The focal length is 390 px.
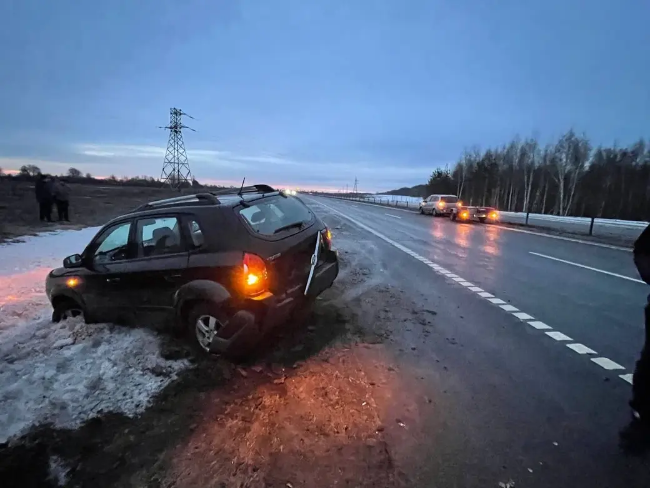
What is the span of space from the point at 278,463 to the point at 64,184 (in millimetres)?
18978

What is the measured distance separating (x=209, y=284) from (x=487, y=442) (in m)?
2.92

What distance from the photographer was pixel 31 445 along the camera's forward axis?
287cm

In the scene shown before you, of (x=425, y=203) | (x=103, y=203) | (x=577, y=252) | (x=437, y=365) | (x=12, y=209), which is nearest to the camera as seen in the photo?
(x=437, y=365)

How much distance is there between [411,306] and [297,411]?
3.69 meters

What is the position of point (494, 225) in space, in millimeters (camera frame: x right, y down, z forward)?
(11021, -1202, 25297)

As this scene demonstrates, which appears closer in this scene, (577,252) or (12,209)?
(577,252)

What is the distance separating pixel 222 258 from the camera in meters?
4.09

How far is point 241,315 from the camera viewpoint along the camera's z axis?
3988mm

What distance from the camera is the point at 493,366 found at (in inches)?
167

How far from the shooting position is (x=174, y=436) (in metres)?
2.99

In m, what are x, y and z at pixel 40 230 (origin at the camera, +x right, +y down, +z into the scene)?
(-11.15, -0.53, 15.20)

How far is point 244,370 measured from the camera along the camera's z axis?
4.09 metres

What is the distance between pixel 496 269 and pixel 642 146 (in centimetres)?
7032

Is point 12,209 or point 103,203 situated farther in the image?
point 103,203

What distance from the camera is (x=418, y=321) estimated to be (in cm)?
579

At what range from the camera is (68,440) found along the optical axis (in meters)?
2.94

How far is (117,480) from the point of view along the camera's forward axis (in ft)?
8.32

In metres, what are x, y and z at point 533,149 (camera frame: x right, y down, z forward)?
(37.67, -17.11, 70.12)

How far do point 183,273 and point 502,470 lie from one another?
3.44 meters

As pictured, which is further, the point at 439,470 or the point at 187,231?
the point at 187,231

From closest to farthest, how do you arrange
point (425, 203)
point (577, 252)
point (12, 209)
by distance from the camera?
point (577, 252)
point (12, 209)
point (425, 203)

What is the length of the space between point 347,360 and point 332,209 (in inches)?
1473
